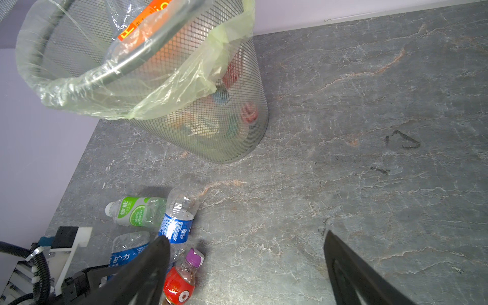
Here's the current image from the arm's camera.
The along-axis distance from the fingertips to the purple cap at (194, 258) works out to 133 mm.
The horizontal and vertical correction to target the purple cap at (194, 258) is 94 mm to the left and 225 mm down.
Measured left/right from the fingertips, the blue label at (175, 224) sits 130 mm to the left.
Projected onto the approach axis, the distance from the fingertips to the bin at (211, 126) comes to 182 mm.
To grasp the bin at (211, 126), the jaws have to slide left.
